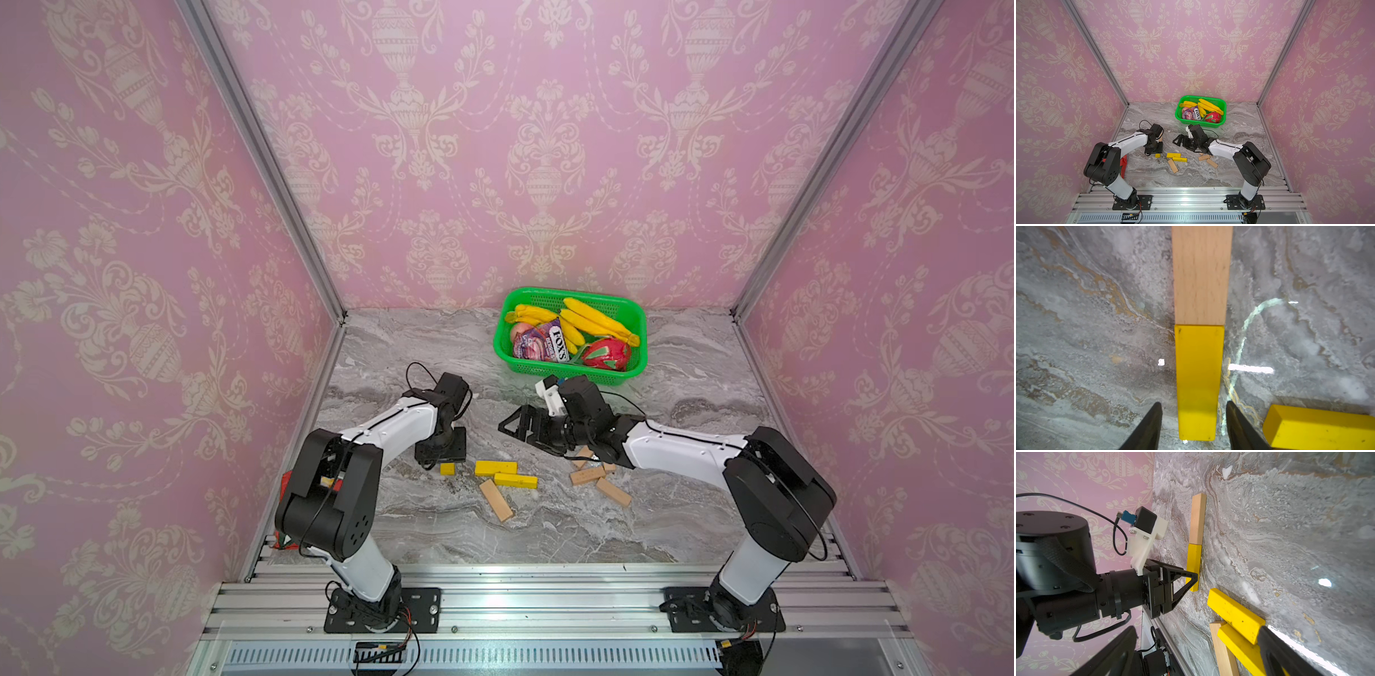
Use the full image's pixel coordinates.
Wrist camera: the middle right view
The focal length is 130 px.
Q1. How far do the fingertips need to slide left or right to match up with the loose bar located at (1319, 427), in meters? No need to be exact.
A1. right 0.09

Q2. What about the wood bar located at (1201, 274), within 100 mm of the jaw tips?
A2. yes

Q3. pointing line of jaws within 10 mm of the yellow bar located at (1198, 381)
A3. no

